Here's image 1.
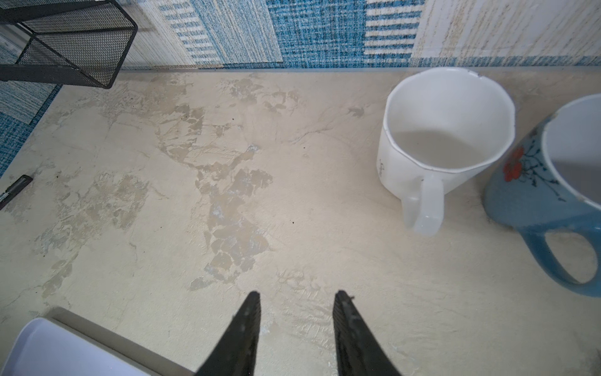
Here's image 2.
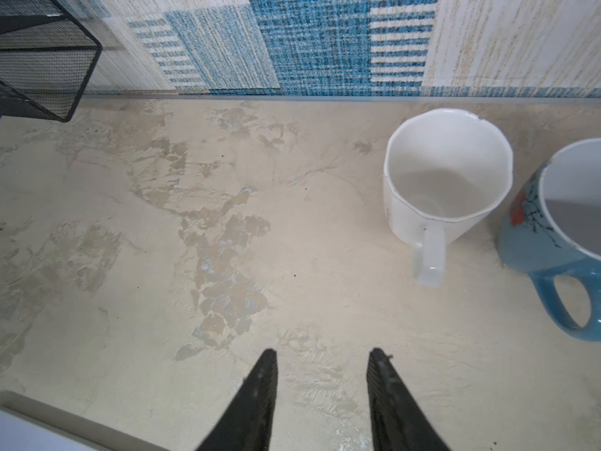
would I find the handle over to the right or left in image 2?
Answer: right
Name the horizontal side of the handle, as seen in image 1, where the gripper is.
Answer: left
